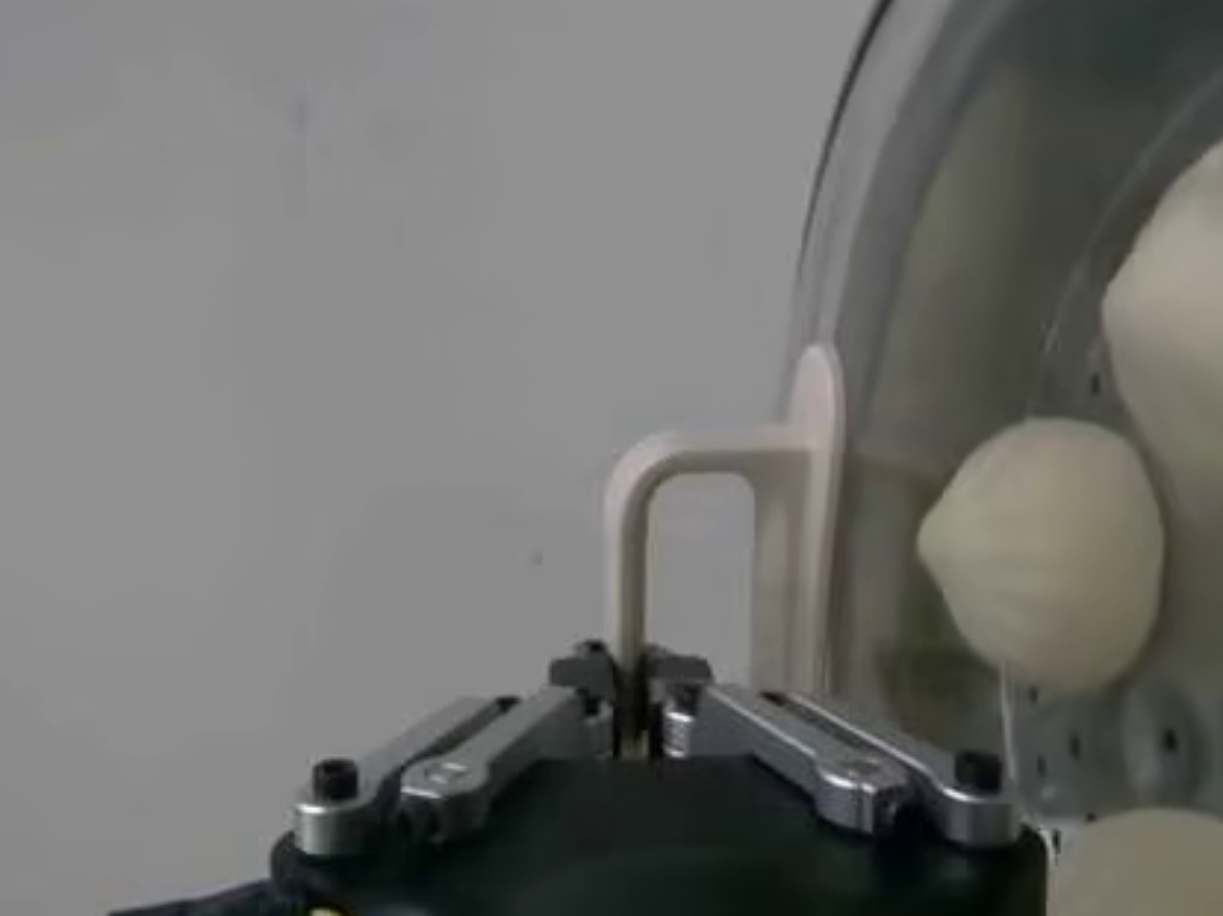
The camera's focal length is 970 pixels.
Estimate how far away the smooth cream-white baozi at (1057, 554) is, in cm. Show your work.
Actual span ≈ 6.4 cm
Edges: (949, 611), (1155, 504)
Span in pixels = √((1155 − 949)² + (611 − 504)²) = 232 px
Distance from the camera = focal length × actual span / span in pixels = 970 × 6.4 / 232 = 26.8 cm
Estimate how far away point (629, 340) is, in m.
0.508
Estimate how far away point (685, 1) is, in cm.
47.9
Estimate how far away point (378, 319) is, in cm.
50.8
